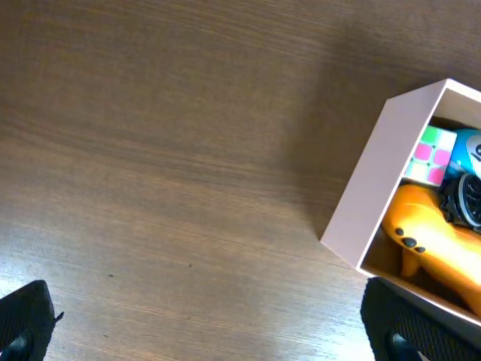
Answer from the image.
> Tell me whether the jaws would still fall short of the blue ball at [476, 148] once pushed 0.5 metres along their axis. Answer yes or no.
No.
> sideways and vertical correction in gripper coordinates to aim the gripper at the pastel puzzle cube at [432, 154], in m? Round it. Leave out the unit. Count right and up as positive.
0.22, -0.05
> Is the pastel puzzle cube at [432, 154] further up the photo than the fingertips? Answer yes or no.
Yes.
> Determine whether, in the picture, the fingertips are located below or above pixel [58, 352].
Above.
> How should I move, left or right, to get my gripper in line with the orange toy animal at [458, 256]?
right
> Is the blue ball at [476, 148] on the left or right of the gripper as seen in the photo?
right
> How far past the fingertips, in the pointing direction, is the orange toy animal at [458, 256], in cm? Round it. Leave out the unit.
19
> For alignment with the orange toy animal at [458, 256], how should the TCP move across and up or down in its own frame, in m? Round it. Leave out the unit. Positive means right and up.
0.25, -0.14
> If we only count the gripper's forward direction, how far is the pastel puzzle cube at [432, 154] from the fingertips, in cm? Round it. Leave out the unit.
24
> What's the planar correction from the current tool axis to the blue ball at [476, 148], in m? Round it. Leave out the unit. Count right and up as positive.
0.27, -0.04
